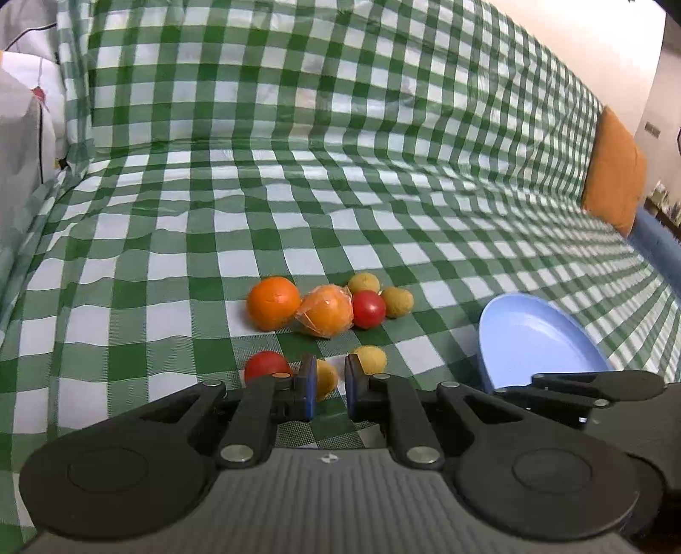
**Question:** How wide is the small yellow-brown fruit seen at column 398, row 301 from the gripper's point of view, in m?
**Answer:** 0.024

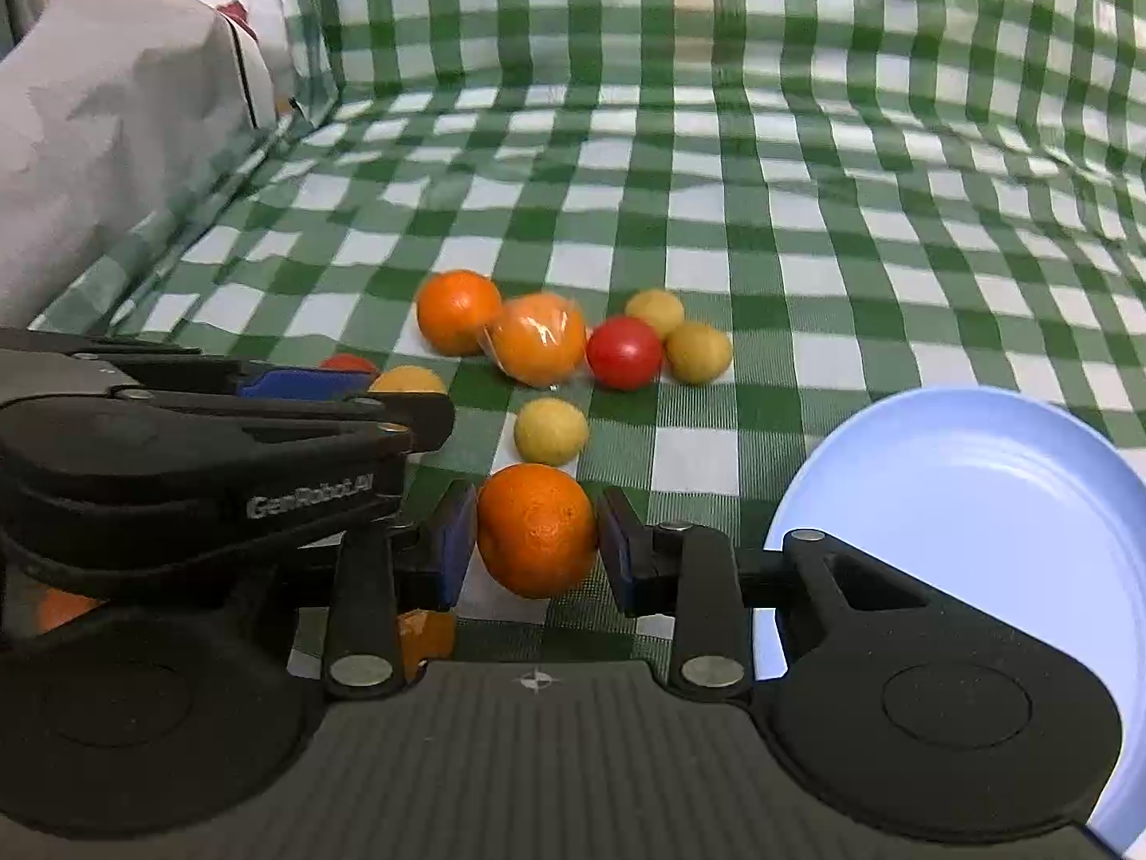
**Question:** How wide is the tomato seen at column 624, row 350 from the gripper's point of view, in m?
**Answer:** 0.030

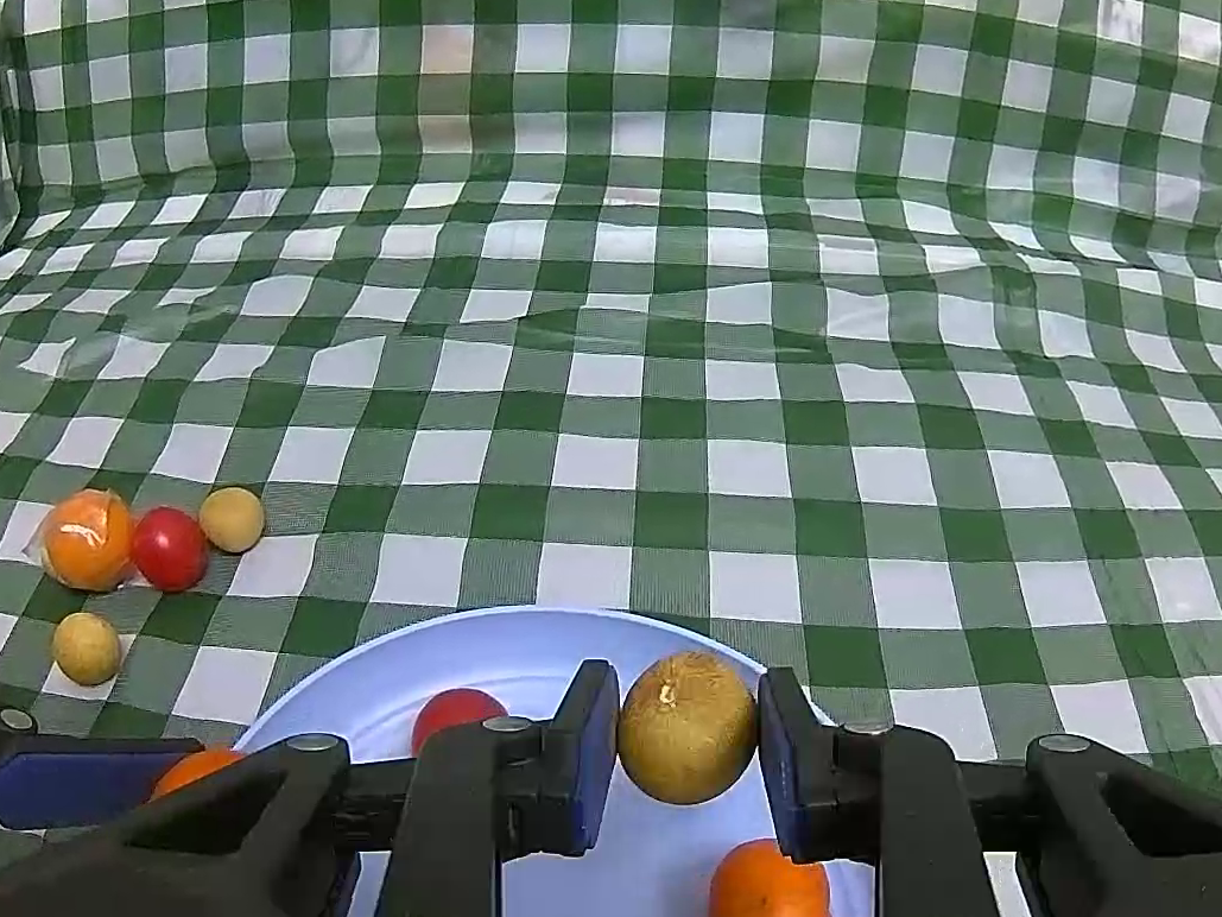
**Question:** How wide is the brownish-yellow fruit seen at column 687, row 723 from the gripper's point of view, in m?
**Answer:** 0.023

